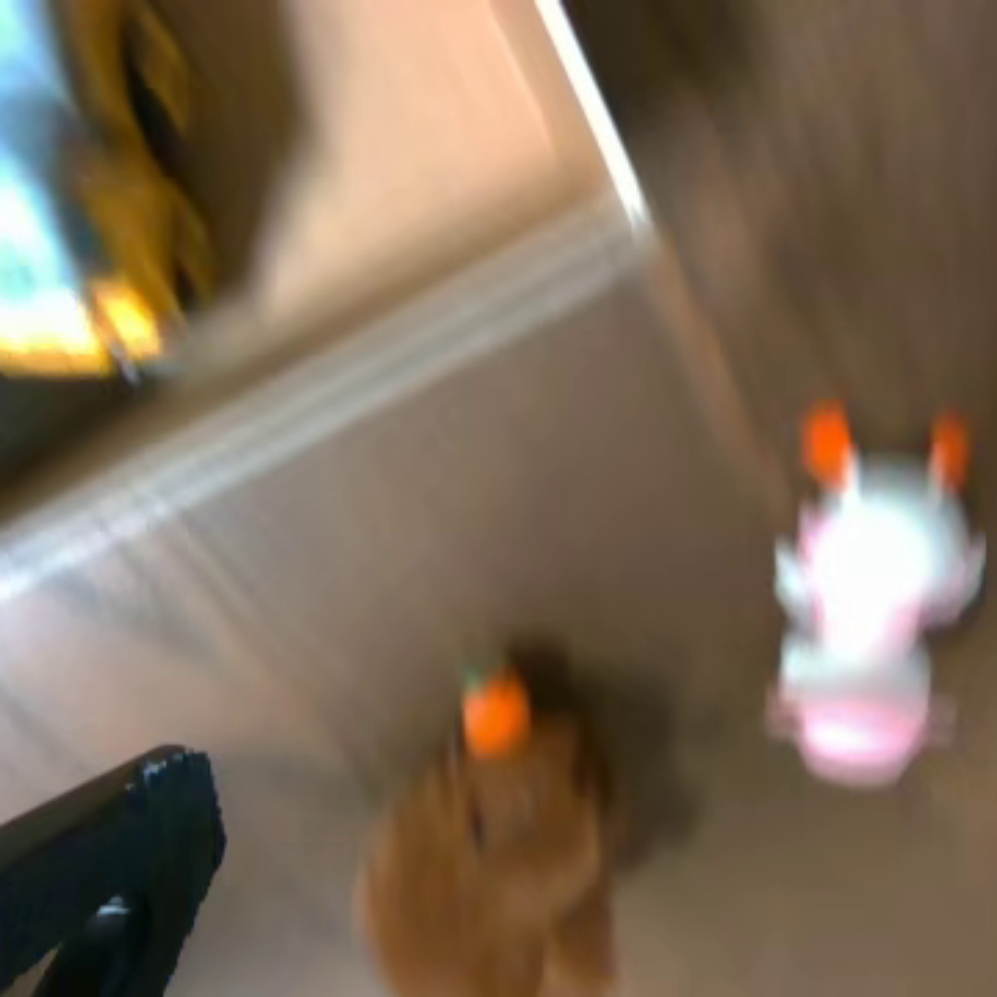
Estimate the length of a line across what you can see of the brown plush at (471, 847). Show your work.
True size: about 7.9 cm
Edge pixels: (375, 847), (607, 847)
Size in pixels = 607 - 375 = 232 px
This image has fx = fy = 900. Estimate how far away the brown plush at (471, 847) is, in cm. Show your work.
Distance from the camera = focal length * true size / size in pixels = 900 * 7.9 / 232 = 30.6 cm
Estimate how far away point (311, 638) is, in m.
0.307
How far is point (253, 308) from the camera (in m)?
0.257
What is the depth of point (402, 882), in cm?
28.9
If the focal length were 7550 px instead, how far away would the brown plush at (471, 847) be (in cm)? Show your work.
Distance from the camera = focal length * true size / size in pixels = 7550 * 7.9 / 232 = 257.1 cm
